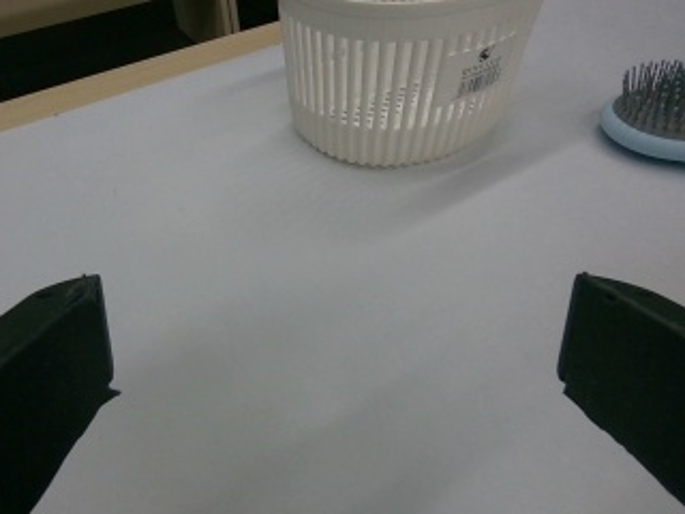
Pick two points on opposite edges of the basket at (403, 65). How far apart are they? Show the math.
True size ≈ 13.3 cm
Opposite edges: (287, 83), (510, 83)
Size in the image = 510 − 287 = 223 px
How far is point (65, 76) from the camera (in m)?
1.833
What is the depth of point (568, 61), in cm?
38.2
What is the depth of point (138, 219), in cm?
27.4
